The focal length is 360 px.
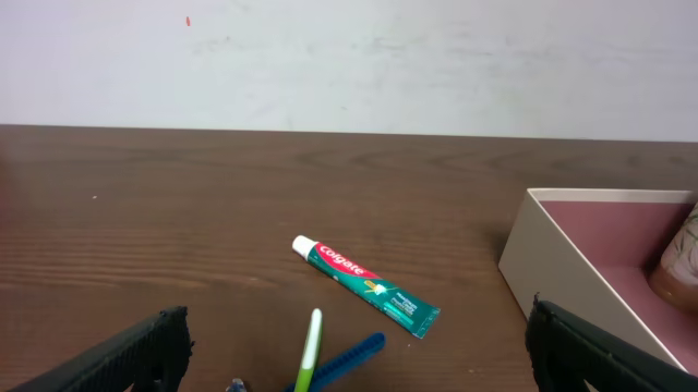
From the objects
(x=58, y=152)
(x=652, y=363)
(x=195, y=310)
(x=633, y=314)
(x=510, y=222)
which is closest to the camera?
(x=652, y=363)

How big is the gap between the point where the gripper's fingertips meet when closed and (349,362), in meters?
0.175

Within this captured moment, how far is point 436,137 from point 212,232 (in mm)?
402

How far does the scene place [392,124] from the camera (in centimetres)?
60.5

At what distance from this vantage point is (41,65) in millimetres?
525

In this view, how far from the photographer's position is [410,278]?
0.331 m

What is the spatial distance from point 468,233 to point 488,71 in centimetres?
31.0

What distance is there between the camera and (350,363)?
0.249m

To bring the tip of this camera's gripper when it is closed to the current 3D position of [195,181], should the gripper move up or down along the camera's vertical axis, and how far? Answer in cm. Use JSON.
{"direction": "up", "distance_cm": 5.4}

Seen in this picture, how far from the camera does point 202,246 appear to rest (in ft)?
1.162

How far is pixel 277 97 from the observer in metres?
0.569

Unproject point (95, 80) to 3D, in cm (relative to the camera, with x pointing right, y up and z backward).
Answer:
(-39.4, 18.0, -54.0)

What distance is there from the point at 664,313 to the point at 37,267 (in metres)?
0.562

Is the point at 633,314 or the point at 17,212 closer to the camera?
the point at 633,314

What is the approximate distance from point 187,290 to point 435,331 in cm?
21.3

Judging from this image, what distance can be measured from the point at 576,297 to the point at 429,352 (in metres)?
0.110

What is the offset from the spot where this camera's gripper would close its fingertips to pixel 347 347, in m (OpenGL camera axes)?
(-0.002, -0.080, -0.171)

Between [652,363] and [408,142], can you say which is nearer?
[652,363]

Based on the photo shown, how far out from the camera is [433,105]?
590 millimetres

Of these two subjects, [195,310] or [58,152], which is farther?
[58,152]

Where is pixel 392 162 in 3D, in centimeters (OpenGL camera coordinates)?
(6.0, 5.0, -52.4)

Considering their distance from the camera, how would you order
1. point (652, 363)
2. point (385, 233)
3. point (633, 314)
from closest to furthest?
point (652, 363), point (633, 314), point (385, 233)

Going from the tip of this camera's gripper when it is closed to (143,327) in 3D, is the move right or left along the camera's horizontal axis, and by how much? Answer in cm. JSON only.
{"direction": "left", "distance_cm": 4.6}

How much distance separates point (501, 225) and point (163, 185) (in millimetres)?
413

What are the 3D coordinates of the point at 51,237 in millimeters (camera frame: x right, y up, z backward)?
(-303, -42, -354)

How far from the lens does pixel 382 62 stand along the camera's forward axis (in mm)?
548

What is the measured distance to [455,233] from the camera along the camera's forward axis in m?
0.390
